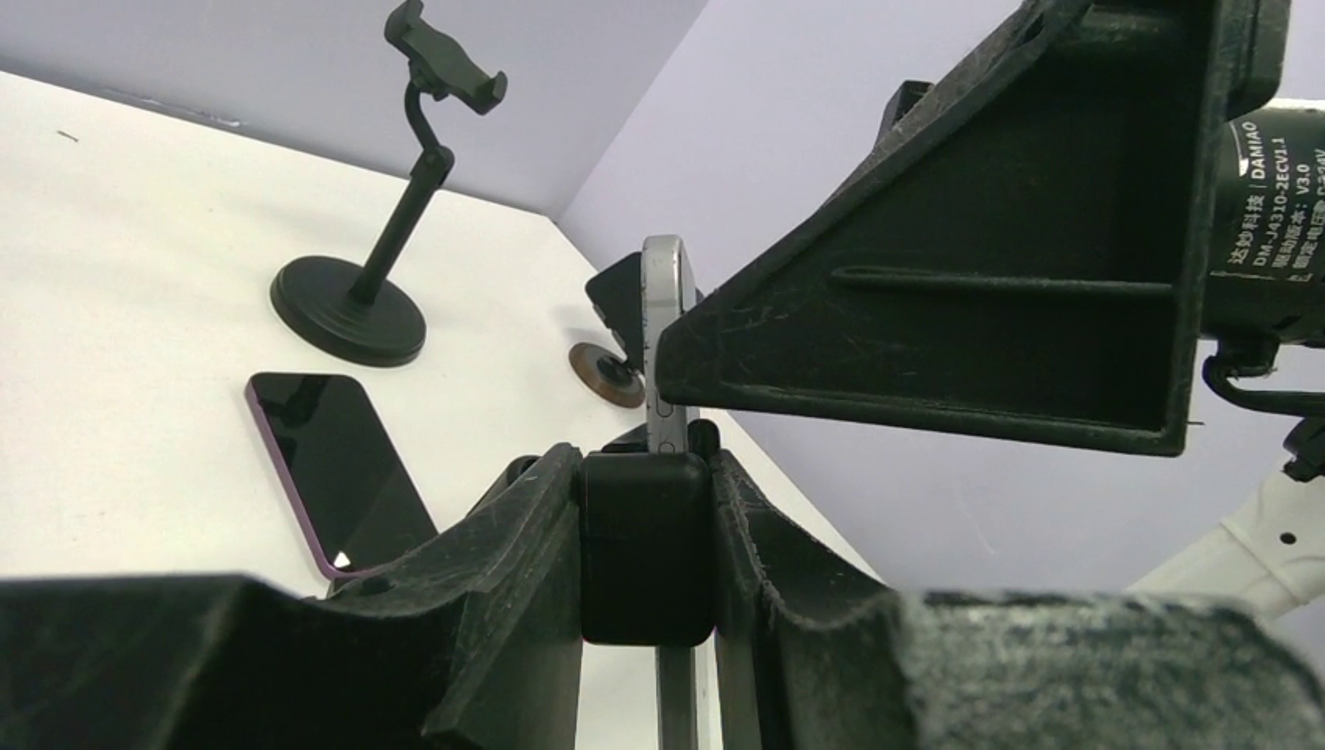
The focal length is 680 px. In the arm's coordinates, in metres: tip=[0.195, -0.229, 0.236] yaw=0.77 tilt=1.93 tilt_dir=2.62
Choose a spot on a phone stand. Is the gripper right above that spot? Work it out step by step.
Phone stand: pixel (347, 311)
Going straight down, the gripper lands at: (650, 457)
Error right in the image ~ -0.142 m
Error up in the image ~ 0.336 m
Image right, in the arm's axes = (cos(yaw), sin(yaw)) = (cos(0.77), sin(0.77)) = (0.718, 0.696)
Image up, in the arm's axes = (-sin(yaw), cos(yaw)) = (-0.696, 0.718)
Move = error right * image right + error up * image up = -0.142 * (0.718, 0.696) + 0.336 * (-0.696, 0.718) = (-0.336, 0.142) m
Goal = tip + move = (0.195, -0.229) + (-0.336, 0.142) = (-0.141, -0.087) m
Length of the move = sqrt((-0.336)**2 + 0.142**2) = 0.365 m
Lined up (within 0.02 m)? 0.365 >= 0.02, so no
